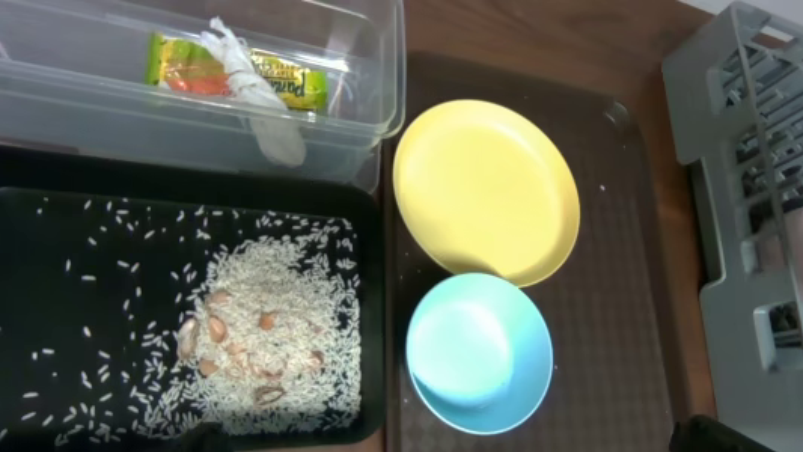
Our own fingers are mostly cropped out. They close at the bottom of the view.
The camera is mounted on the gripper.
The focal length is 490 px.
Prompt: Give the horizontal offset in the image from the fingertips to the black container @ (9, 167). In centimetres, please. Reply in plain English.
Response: The lateral offset of the black container @ (9, 167) from the gripper fingertips is 28.0 centimetres to the left.

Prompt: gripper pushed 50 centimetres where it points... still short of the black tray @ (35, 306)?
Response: No.

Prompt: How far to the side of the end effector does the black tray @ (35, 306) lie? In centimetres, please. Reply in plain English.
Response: Compared with the fingertips, the black tray @ (35, 306) sits off to the side by 26.3 centimetres to the left.

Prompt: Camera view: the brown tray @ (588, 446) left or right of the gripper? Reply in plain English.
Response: With respect to the fingers, the brown tray @ (588, 446) is located on the right.

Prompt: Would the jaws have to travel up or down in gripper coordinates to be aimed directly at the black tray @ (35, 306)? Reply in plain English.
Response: To aim directly at the black tray @ (35, 306), the end effector must shift, in its own frame, down.

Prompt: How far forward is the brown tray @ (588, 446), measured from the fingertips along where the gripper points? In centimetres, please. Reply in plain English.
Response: For the fingertips to be even with the brown tray @ (588, 446), the arm must advance 24.5 centimetres.

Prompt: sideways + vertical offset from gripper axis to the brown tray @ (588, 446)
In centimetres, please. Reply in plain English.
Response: The alignment correction needed for the brown tray @ (588, 446) in the gripper's frame is 12.1 centimetres to the right and 25.2 centimetres down.

